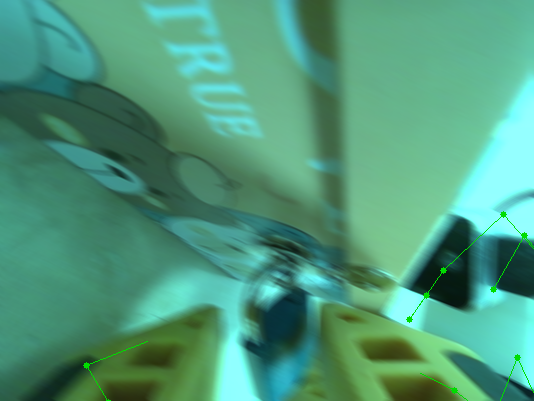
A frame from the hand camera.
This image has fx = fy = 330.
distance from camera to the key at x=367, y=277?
approx. 7.5cm
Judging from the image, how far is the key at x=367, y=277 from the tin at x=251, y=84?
approx. 5.5cm
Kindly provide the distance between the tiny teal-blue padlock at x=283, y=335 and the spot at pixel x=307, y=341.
approx. 1.6cm
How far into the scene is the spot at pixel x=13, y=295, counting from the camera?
approx. 6.2cm
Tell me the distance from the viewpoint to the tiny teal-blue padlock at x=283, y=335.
approx. 9.0cm
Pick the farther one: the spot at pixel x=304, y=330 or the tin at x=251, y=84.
the spot at pixel x=304, y=330
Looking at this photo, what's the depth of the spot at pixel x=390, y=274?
approx. 7.3cm
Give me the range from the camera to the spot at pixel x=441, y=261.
approx. 14.8cm
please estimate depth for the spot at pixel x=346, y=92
approx. 3.5cm
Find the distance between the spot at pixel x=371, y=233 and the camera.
approx. 6.0cm
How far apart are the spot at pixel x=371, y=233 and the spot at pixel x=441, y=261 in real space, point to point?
approx. 11.0cm
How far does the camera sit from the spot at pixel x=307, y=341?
approx. 10.2cm
